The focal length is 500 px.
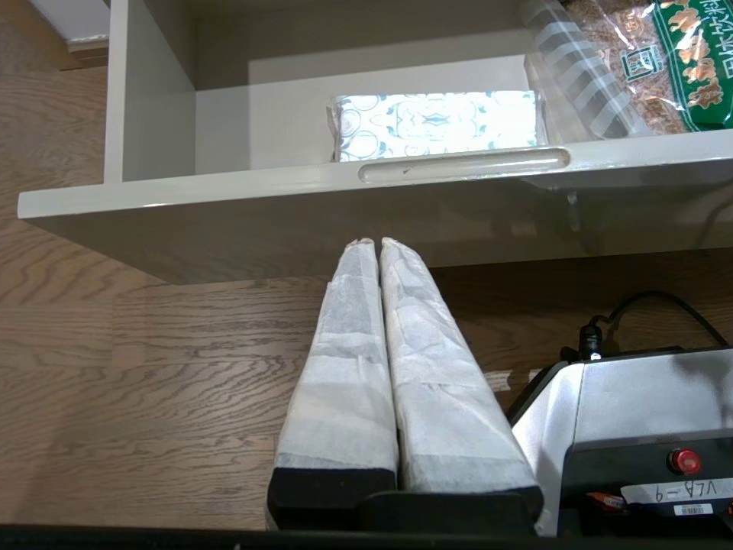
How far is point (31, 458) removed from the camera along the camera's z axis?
0.863m

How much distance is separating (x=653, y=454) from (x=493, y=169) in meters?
0.479

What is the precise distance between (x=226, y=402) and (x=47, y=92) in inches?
30.64

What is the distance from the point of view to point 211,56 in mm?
566

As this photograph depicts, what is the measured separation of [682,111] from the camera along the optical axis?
0.492m

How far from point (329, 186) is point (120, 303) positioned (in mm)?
762

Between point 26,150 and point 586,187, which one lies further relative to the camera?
point 26,150

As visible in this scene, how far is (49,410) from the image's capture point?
0.876 metres

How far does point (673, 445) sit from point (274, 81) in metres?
0.623

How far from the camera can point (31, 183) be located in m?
0.975

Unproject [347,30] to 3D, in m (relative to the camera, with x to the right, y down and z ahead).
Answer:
(-0.021, -0.275, 0.563)

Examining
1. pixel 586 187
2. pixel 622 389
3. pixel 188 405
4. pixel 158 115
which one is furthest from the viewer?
pixel 188 405

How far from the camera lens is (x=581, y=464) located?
0.599 metres

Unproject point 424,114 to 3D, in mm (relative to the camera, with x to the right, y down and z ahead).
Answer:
(58, -158, 500)

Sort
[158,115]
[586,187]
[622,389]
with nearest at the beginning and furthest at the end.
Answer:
[586,187] → [158,115] → [622,389]

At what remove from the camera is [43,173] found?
98.5 centimetres

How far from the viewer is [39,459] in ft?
2.827

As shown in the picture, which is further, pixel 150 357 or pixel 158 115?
pixel 150 357

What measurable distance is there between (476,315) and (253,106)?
1.726ft

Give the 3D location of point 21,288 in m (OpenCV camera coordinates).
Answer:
(-0.676, 0.026, 0.931)

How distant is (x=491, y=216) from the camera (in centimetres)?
36.5

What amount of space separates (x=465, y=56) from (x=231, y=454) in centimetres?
70.7

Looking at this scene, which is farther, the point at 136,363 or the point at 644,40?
the point at 136,363
